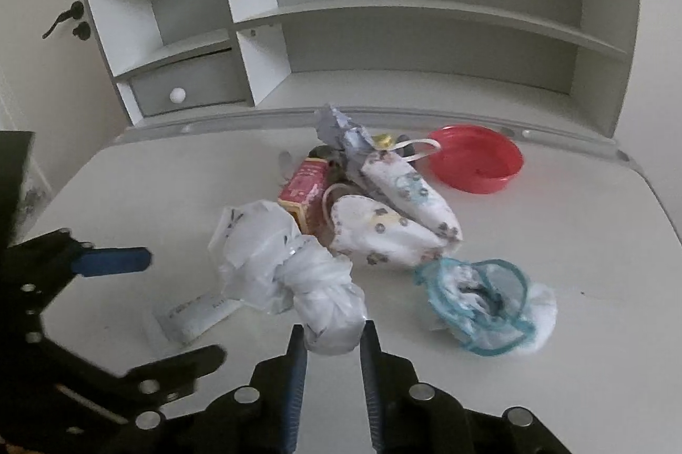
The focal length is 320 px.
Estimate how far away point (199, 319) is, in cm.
18.6
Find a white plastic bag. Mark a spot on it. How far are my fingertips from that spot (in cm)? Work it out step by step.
Where the fingertips would meet: pixel (329, 341), depth ≈ 12.9 cm
White plastic bag: pixel (271, 266), depth ≈ 10.6 cm
Forward = object depth - fingertip depth = 10.6 - 12.9 = -2.3 cm
Right of the fingertips ≈ -1.9 cm
Down from the fingertips ≈ -3.2 cm
Straight-line distance = √(forward² + right² + down²) = √((-2.3)² + (-1.9)² + (-3.2)²) = 4.4 cm
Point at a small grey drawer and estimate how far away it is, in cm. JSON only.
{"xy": [210, 79], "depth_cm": 39.2}
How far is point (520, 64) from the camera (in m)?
0.37
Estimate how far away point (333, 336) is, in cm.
11.1
